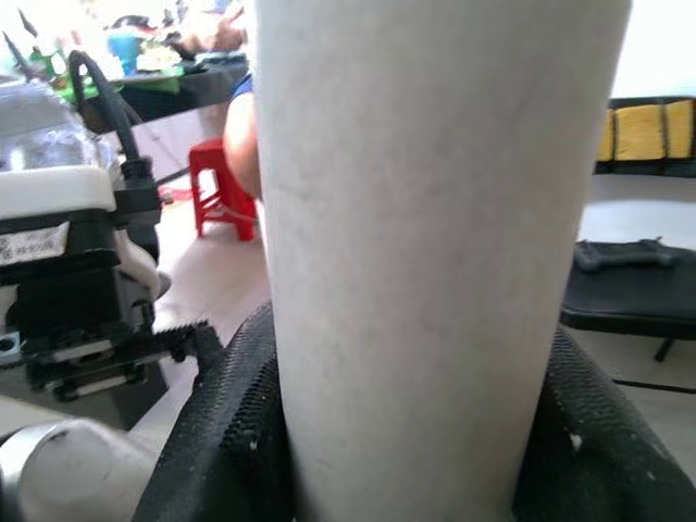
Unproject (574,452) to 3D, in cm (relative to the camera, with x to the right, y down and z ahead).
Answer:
(2.9, 2.5, 5.6)

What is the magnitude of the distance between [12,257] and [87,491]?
8.45 inches

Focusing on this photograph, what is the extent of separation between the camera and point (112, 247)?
149mm

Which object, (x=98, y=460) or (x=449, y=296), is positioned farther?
(x=98, y=460)

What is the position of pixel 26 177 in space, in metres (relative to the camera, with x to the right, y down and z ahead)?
(-0.099, -0.024, 0.134)

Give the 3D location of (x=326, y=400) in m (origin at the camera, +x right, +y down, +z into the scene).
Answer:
(-0.003, 0.018, 0.055)

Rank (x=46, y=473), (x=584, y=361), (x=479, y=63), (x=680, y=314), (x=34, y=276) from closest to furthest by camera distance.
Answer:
(x=479, y=63), (x=584, y=361), (x=34, y=276), (x=46, y=473), (x=680, y=314)

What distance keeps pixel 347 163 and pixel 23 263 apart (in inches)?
5.28

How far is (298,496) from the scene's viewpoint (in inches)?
2.56

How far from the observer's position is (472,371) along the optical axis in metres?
0.053

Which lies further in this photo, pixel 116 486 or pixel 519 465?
pixel 116 486

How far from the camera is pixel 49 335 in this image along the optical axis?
0.513 feet

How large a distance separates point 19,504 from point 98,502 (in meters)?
0.042

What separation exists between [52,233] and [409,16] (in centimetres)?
13.9

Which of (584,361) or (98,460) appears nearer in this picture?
(584,361)

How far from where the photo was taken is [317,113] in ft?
0.164

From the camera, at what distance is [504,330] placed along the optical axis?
0.052 meters

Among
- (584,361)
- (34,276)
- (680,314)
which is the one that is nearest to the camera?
(584,361)

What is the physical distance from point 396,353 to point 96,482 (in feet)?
1.037

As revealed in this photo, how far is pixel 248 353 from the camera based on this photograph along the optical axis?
0.221ft

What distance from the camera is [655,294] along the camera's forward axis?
84.3 cm

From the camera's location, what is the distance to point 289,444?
6.3 cm

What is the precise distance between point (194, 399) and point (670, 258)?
104.9cm
